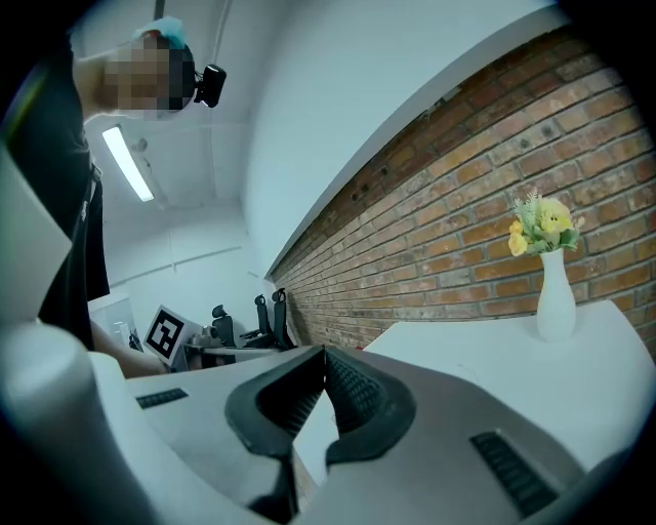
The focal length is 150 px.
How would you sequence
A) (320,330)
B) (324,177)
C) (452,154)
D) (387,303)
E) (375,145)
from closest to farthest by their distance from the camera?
(452,154) < (375,145) < (324,177) < (387,303) < (320,330)

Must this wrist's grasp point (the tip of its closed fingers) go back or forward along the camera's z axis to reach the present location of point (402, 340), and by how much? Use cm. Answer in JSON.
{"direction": "forward", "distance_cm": 38.9}

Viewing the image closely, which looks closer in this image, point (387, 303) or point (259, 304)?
point (387, 303)

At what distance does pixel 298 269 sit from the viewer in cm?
147.8

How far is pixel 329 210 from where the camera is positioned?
86.5cm

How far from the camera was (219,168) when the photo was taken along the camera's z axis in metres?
1.768

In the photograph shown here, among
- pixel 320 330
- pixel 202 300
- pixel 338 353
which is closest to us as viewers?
pixel 338 353

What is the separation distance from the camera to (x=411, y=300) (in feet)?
1.899

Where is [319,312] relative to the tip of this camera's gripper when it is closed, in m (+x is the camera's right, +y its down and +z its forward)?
(-0.082, 0.367, 1.221)

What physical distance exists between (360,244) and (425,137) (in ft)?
1.689

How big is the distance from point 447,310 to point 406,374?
0.559 meters

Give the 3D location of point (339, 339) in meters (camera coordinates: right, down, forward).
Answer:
(0.083, 0.600, 1.158)

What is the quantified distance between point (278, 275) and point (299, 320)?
2.370 ft

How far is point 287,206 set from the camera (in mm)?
985

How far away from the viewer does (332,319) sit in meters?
1.160

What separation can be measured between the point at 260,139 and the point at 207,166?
1.304 metres

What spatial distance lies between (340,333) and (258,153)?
5.787 feet

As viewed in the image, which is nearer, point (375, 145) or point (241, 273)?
point (375, 145)

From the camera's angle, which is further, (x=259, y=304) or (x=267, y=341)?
(x=259, y=304)

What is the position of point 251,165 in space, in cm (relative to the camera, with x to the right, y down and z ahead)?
(-88.4, -112.9, 147.5)

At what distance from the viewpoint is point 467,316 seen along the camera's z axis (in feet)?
1.305

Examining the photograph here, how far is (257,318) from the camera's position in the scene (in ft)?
7.533

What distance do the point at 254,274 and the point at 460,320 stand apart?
8.738 ft

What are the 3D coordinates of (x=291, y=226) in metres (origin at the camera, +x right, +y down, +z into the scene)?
(-0.254, -0.259, 1.005)

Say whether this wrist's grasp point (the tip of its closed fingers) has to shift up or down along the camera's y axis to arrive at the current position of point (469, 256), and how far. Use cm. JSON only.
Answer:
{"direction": "up", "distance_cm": 7.7}

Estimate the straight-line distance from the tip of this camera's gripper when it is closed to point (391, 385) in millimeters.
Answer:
61

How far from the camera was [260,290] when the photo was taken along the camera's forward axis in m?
2.437
